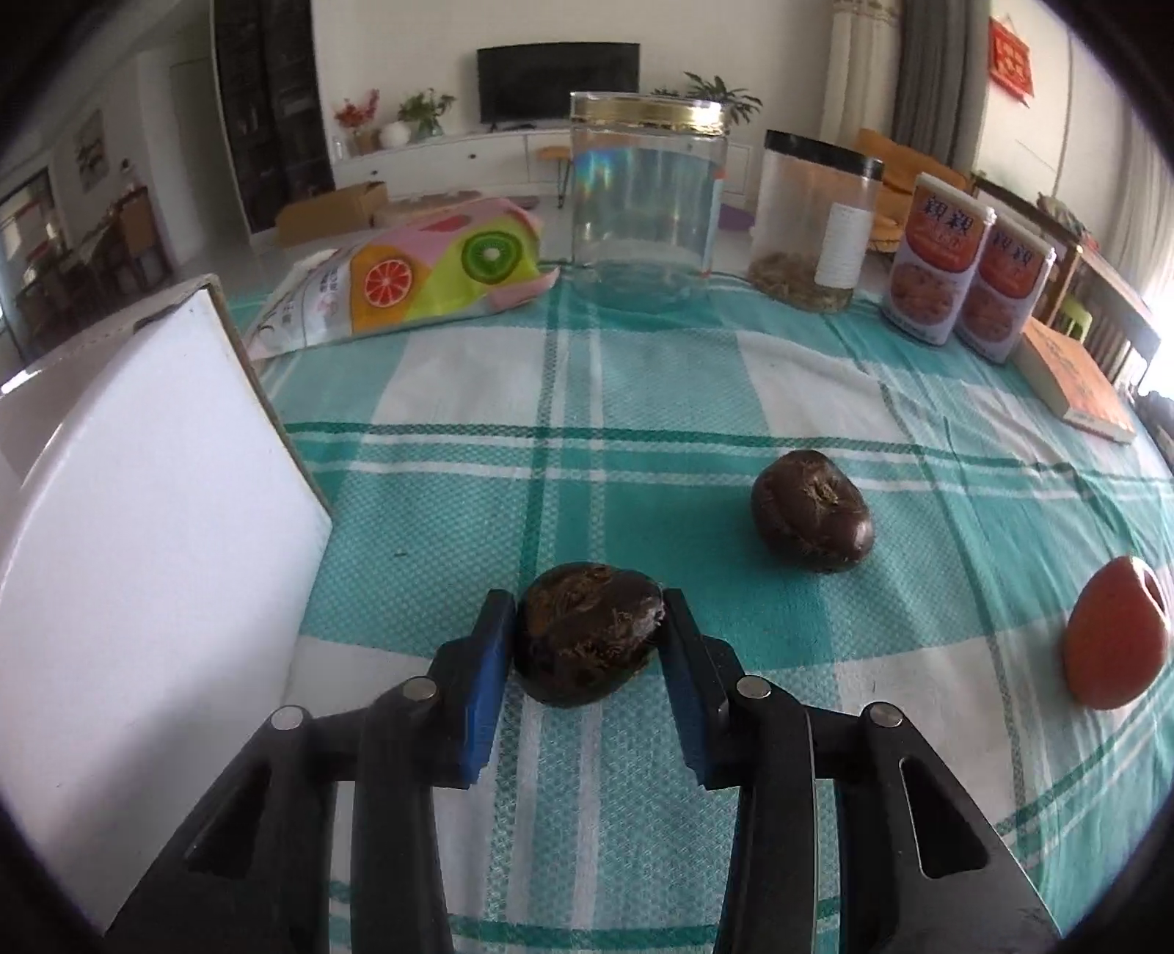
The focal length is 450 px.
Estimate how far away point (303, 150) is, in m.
1.790
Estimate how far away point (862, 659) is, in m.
0.118
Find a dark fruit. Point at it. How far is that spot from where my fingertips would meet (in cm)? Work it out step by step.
Where the fingertips would meet: pixel (580, 603), depth ≈ 13.1 cm
Dark fruit: pixel (588, 621), depth ≈ 10.1 cm
Ahead = object depth - fingertip depth = 10.1 - 13.1 = -3.0 cm
Right of the fingertips ≈ 0.2 cm
Down from the fingertips ≈ -0.4 cm
Total distance = sqrt(ahead^2 + right^2 + down^2) = sqrt((-3.0)^2 + 0.2^2 + (-0.4)^2) = 3.0 cm
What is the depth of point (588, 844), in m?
0.089
